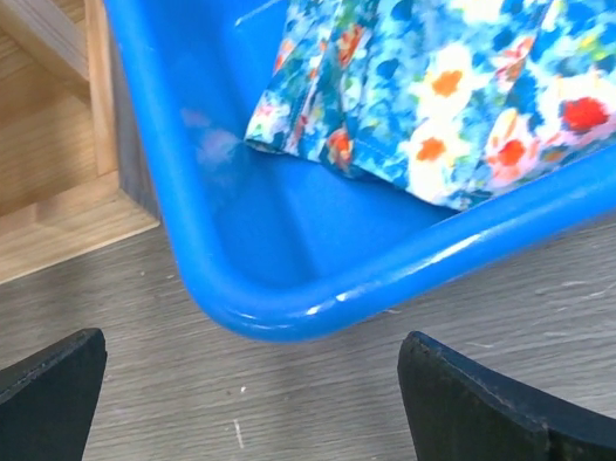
The side offset from the fingertips to the blue bin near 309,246 works out to 35 millimeters right.
The floral garment near 444,93 sits 271 millimeters from the camera.
The fingertips would draw level with the blue bin after a forward move of 128 millimeters.
The left/right gap between the gripper fingers and the floral garment near 444,93 measures 104 millimeters right.
